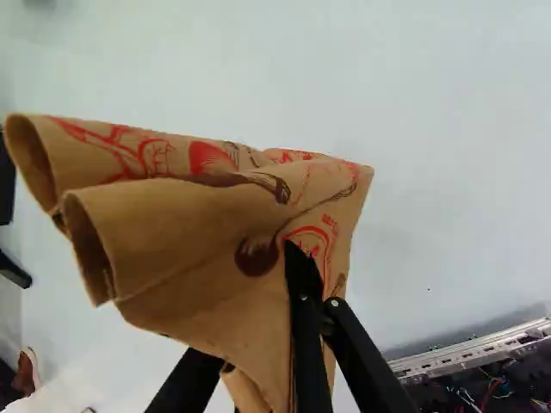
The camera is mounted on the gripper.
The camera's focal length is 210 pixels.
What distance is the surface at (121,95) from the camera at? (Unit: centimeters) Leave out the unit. 76.7
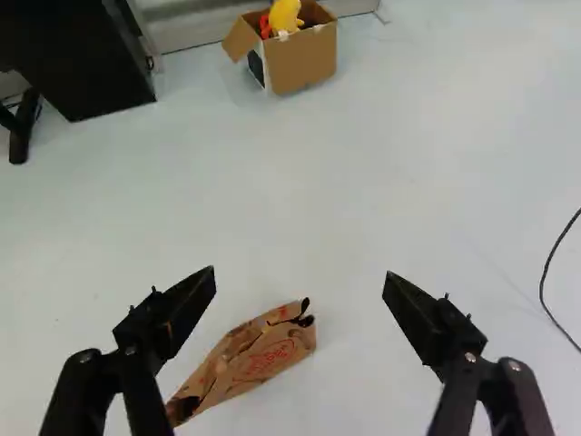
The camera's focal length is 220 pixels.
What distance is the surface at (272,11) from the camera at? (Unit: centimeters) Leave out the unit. 104.8
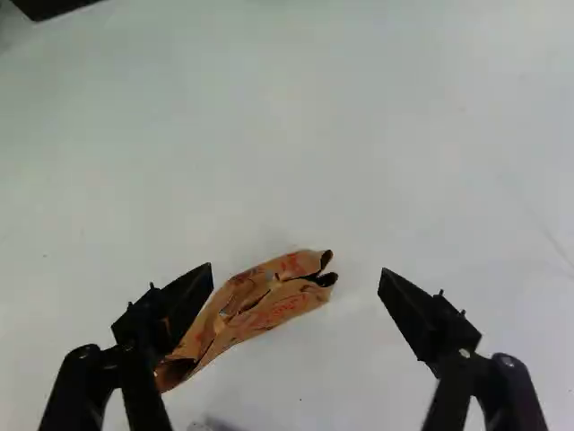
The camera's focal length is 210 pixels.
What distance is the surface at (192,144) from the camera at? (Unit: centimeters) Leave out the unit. 82.3
